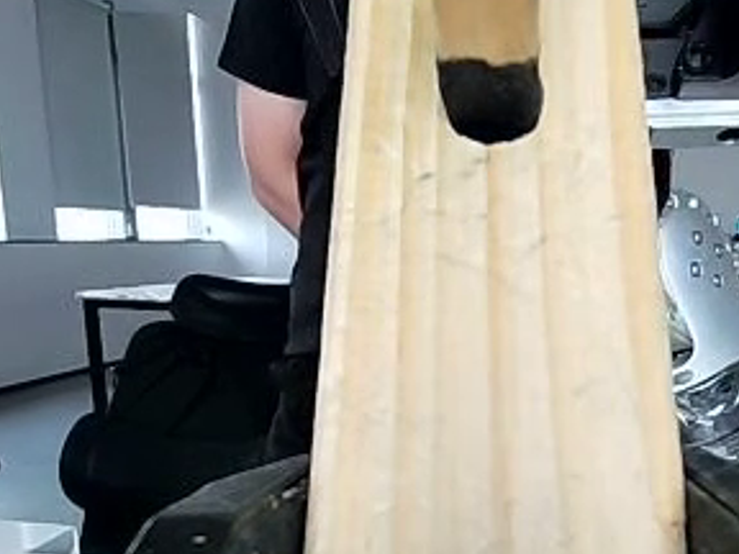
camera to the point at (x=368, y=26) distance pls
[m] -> 0.101 meters or so.
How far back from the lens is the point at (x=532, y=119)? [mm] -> The point at (x=532, y=119) sits about 89 millimeters away.
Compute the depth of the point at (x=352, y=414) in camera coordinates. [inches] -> 3.1 inches or so.
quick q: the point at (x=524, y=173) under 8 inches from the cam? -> Yes.
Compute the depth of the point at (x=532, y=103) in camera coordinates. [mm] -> It's roughly 89 millimeters from the lens.
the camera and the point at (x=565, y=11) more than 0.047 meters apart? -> Yes.
